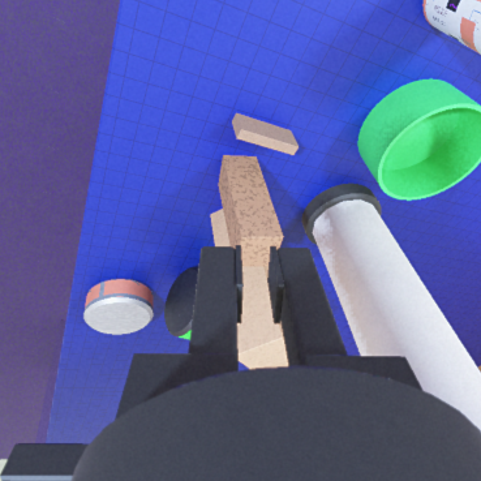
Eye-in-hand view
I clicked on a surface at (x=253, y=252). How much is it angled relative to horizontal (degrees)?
0
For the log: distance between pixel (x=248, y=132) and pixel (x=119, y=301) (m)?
0.266
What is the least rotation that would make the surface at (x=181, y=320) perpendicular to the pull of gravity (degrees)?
89
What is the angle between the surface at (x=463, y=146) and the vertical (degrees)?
1
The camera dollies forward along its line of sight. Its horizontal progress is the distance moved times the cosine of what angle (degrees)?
40
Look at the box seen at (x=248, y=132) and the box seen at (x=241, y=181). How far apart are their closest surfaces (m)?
0.028
